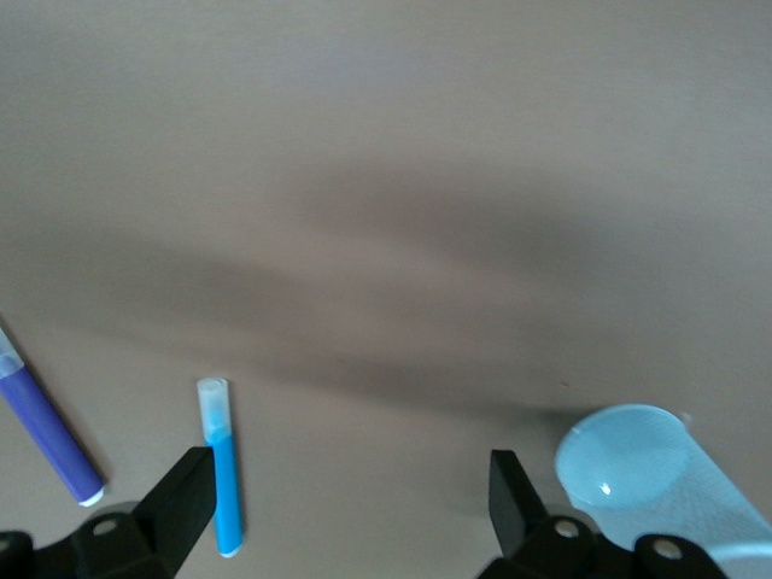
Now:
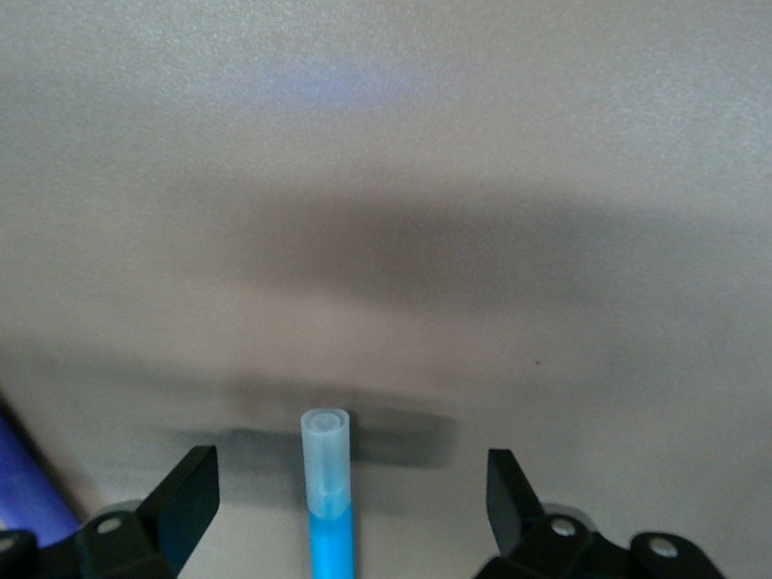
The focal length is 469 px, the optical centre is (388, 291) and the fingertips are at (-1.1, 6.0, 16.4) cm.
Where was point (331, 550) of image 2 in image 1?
[218, 462]
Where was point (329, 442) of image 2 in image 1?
[214, 397]
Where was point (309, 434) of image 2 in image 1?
[201, 392]
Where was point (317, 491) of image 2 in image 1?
[207, 425]
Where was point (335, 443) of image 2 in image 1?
[218, 398]
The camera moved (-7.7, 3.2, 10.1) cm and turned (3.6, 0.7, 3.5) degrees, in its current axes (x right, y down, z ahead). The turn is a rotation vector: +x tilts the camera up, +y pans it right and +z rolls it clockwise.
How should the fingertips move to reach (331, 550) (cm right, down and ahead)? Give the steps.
In image 1: (218, 462)
Lens distortion: small
Corrected for the turn = (218, 462) rotated by (-3.6, -0.7, -3.5) degrees = (219, 508)
Shift in x = 219 − 331 = -112 px
Pixels from centre = 219 − 388 = -169 px
Depth = (focal length × move right − pixels from centre × move ahead) ÷ shift = (469 × (-7.7) − (-169) × 10.1) ÷ (-112) = (-3611.3 − (-1706.9)) ÷ (-112) = -1904.4 ÷ (-112) = 17.0 cm
Right of the camera = (x − centre x) × depth ÷ focal length = (331 − 388) × 17.0 ÷ 469 = -2.1 cm
Down from the camera = (y − centre y) × depth ÷ focal length = (550 − 291) × 17.0 ÷ 469 = 9.4 cm
Offset = (right, down, depth) − fingertips = (-2.1, 9.4, 17.0) − (-1.1, 6.0, 16.4) = (-1.0, 3.4, 0.6) cm
Between the fingers? no
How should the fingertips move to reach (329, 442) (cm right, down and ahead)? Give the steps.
In image 1: (214, 397)
Lens distortion: small
Corrected for the turn = (214, 397) rotated by (-3.6, -0.7, -3.5) degrees = (212, 440)
Shift in x = 212 − 329 = -117 px
Pixels from centre = 212 − 388 = -176 px
Depth = (focal length × move right − pixels from centre × move ahead) ÷ shift = (469 × (-7.7) − (-176) × 10.1) ÷ (-117) = (-3611.3 − (-1777.6)) ÷ (-117) = -1833.7 ÷ (-117) = 15.7 cm
Right of the camera = (x − centre x) × depth ÷ focal length = (329 − 388) × 15.7 ÷ 469 = -2.0 cm
Down from the camera = (y − centre y) × depth ÷ focal length = (442 − 291) × 15.7 ÷ 469 = 5.1 cm
Offset = (right, down, depth) − fingertips = (-2.0, 5.1, 15.7) − (-1.1, 6.0, 16.4) = (-0.9, -0.9, -0.7) cm
Between the fingers? maybe
